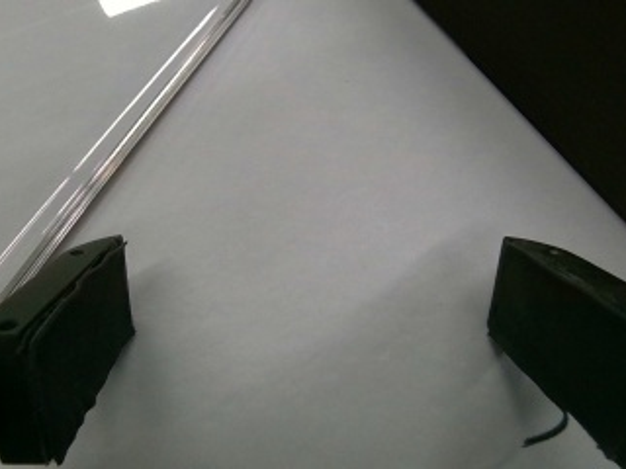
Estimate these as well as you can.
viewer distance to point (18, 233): 4.2 in
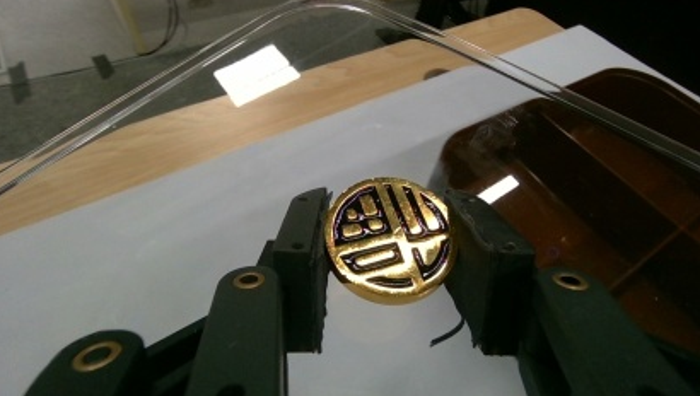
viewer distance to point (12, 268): 9.1 in
